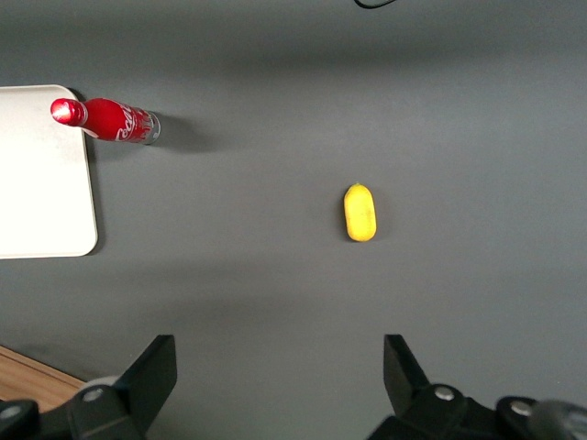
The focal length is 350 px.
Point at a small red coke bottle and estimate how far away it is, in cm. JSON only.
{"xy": [106, 119], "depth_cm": 40.6}
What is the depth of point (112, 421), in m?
0.080
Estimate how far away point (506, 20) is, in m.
0.518
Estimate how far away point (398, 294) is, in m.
0.584
